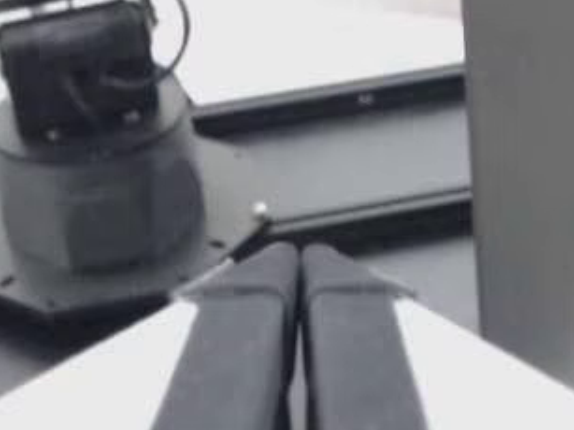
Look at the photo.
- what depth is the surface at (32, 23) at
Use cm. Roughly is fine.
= 66
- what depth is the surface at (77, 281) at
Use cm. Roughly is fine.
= 69
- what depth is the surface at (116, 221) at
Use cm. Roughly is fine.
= 69
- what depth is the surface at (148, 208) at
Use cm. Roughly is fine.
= 69
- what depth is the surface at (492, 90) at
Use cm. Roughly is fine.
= 46
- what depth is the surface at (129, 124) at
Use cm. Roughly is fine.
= 70
